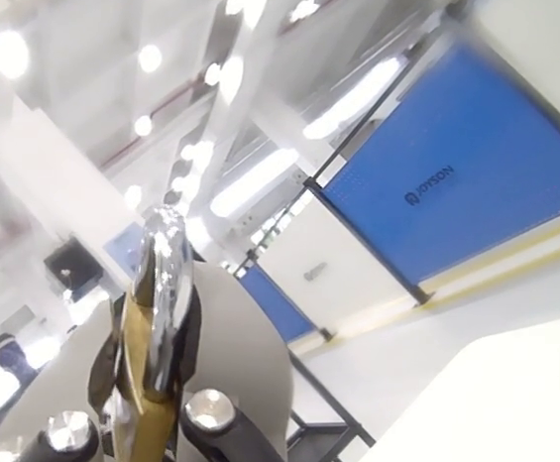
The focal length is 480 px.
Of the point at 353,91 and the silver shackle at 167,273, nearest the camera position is the silver shackle at 167,273.
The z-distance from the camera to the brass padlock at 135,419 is 0.10 m.
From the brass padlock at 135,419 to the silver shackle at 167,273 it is 0.03 m.
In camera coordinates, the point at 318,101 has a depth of 6.41 m.
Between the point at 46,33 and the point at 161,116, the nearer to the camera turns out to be the point at 46,33.
